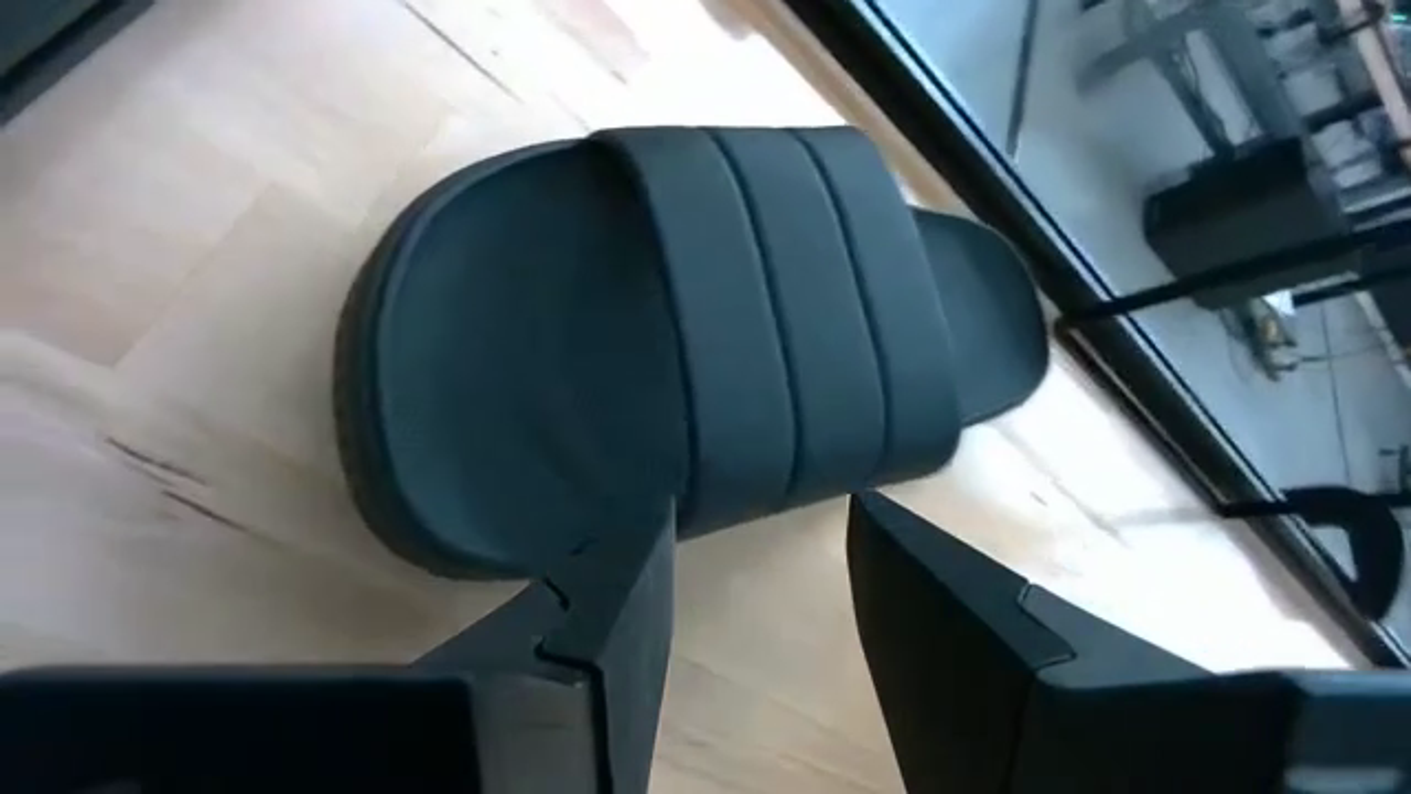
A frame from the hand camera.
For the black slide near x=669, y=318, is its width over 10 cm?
no

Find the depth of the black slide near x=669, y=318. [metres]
0.138 m

